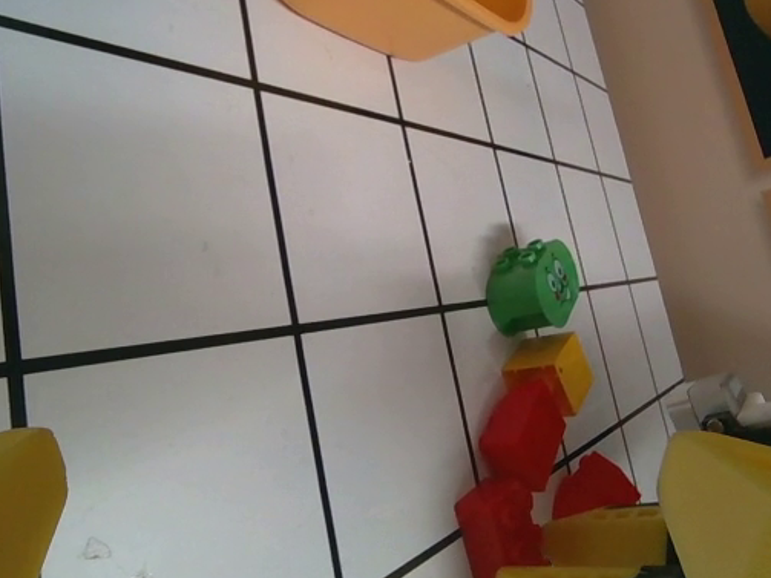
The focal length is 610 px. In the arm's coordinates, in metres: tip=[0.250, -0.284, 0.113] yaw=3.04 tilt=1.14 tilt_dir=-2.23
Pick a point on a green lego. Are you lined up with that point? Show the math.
Green lego: pixel (534, 282)
Going straight down, the gripper lands at: (62, 478)
Gap right in the image ≈ 0.217 m
Gap up in the image ≈ 0.104 m
Image right, in the arm's axes = (cos(yaw), sin(yaw)) = (cos(3.04), sin(3.04)) = (-0.995, 0.101)
Image up, in the arm's axes = (-sin(yaw), cos(yaw)) = (-0.101, -0.995)
Move = gap right · image right + gap up · image up = 0.217 · (-0.995, 0.101) + 0.104 · (-0.101, -0.995) = (-0.226, -0.082) m
Goal = tip + move = (0.250, -0.284) + (-0.226, -0.082) = (0.024, -0.366) m
Length of the move = √((-0.226)² + (-0.082)²) = 0.240 m
Lined up (within 0.02 m)? 0.240 ≥ 0.02, so no
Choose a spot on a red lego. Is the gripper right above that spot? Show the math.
Red lego: pixel (520, 439)
Going straight down, the gripper lands at: (62, 478)
Gap right in the image ≈ 0.205 m
Gap up in the image ≈ 0.024 m
Image right, in the arm's axes = (cos(yaw), sin(yaw)) = (cos(3.04), sin(3.04)) = (-0.995, 0.101)
Image up, in the arm's axes = (-sin(yaw), cos(yaw)) = (-0.101, -0.995)
Move = gap right · image right + gap up · image up = 0.205 · (-0.995, 0.101) + 0.024 · (-0.101, -0.995) = (-0.206, -0.003) m
Goal = tip + move = (0.250, -0.284) + (-0.206, -0.003) = (0.044, -0.287) m
Length of the move = √((-0.206)² + (-0.003)²) = 0.206 m
Lined up (within 0.02 m)? 0.206 ≥ 0.02, so no
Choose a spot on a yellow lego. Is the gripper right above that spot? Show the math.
Yellow lego: pixel (555, 359)
Going straight down, the gripper lands at: (62, 478)
Gap right in the image ≈ 0.233 m
Gap up in the image ≈ 0.066 m
Image right, in the arm's axes = (cos(yaw), sin(yaw)) = (cos(3.04), sin(3.04)) = (-0.995, 0.101)
Image up, in the arm's axes = (-sin(yaw), cos(yaw)) = (-0.101, -0.995)
Move = gap right · image right + gap up · image up = 0.233 · (-0.995, 0.101) + 0.066 · (-0.101, -0.995) = (-0.239, -0.042) m
Goal = tip + move = (0.250, -0.284) + (-0.239, -0.042) = (0.011, -0.326) m
Length of the move = √((-0.239)² + (-0.042)²) = 0.243 m
Lined up (within 0.02 m)? 0.243 ≥ 0.02, so no
